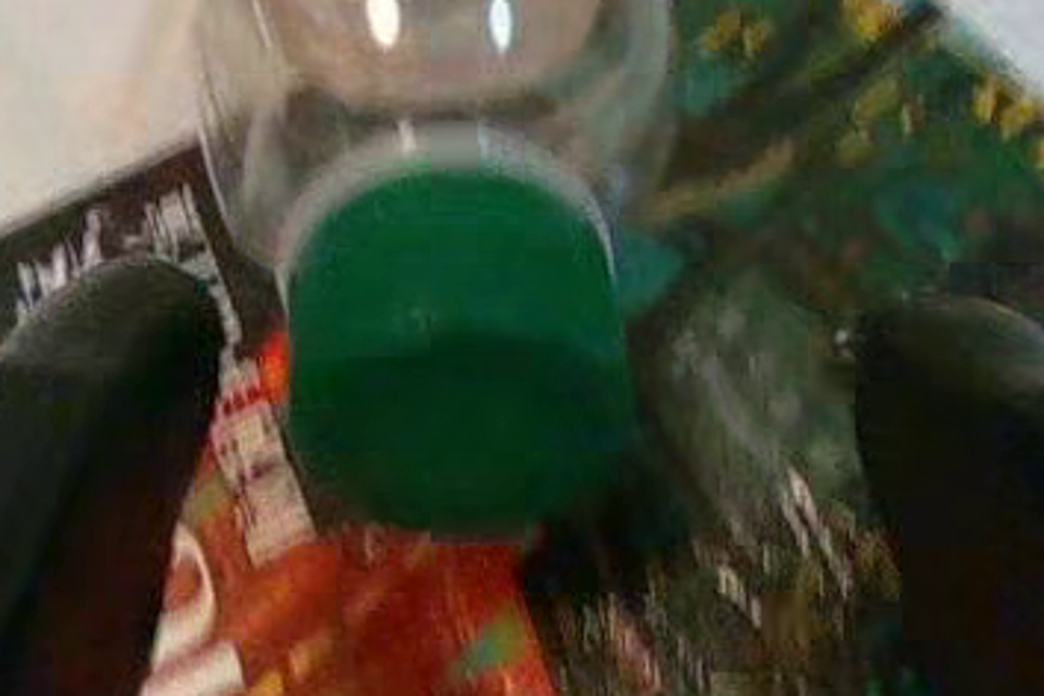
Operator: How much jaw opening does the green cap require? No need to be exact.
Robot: 0.03 m
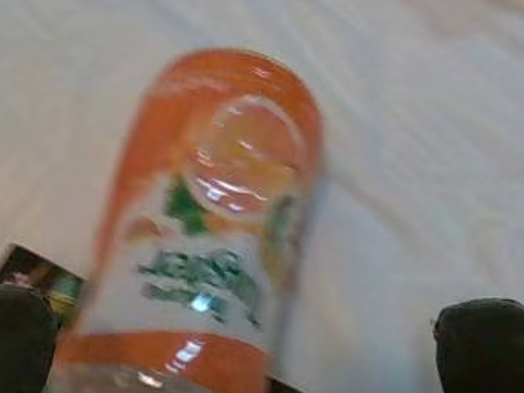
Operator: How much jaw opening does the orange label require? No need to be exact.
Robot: 0.05 m
